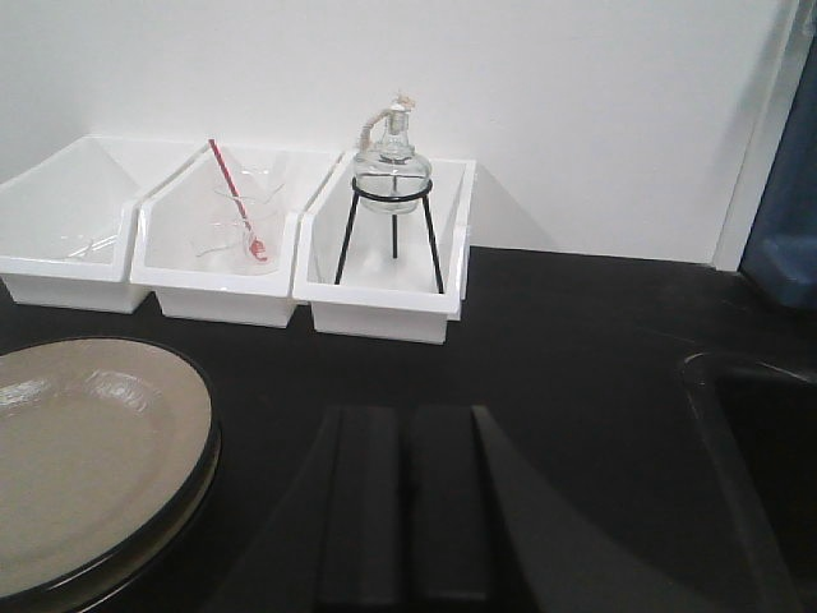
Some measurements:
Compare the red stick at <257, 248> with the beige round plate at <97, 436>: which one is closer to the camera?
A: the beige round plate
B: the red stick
A
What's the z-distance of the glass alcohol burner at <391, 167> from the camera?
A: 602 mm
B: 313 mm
A
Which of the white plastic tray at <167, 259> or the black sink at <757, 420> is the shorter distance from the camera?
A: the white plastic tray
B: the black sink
B
